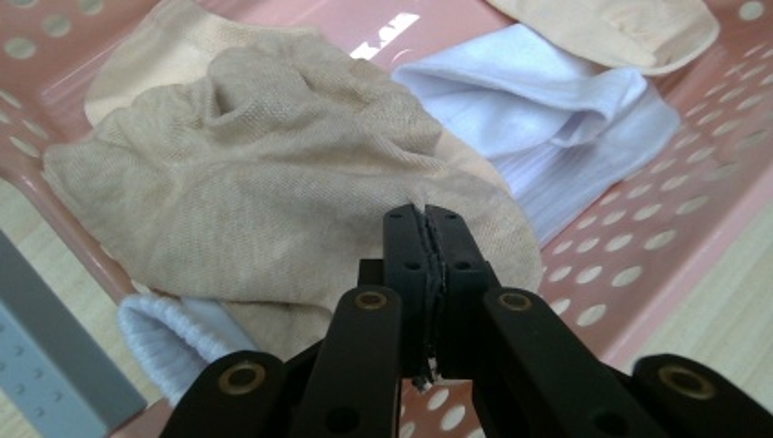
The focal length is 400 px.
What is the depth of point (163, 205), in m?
0.117
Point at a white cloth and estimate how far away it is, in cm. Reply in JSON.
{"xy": [567, 123], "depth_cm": 15.7}
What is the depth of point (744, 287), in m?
0.188
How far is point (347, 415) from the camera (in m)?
0.050
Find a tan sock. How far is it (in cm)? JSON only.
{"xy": [646, 33], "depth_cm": 19.2}
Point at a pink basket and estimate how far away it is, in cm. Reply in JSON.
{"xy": [631, 256], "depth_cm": 11.6}
